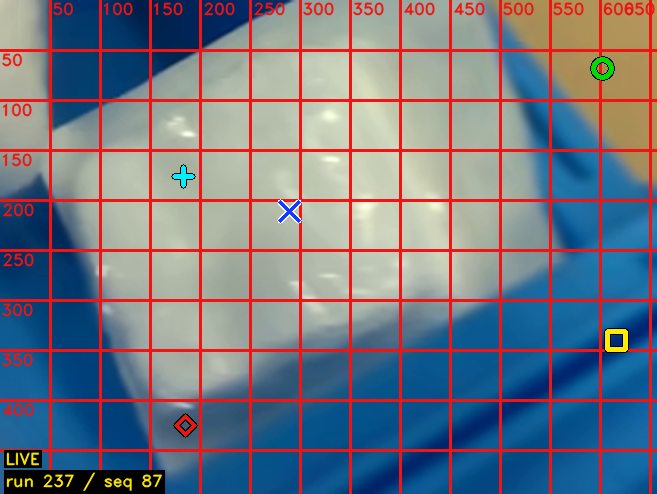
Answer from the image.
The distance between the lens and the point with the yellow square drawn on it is 14.8 centimeters.
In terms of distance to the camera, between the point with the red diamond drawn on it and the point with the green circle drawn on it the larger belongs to the point with the green circle drawn on it.
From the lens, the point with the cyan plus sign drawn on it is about 23.3 centimeters away.
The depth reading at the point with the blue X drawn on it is 22.8 centimeters.
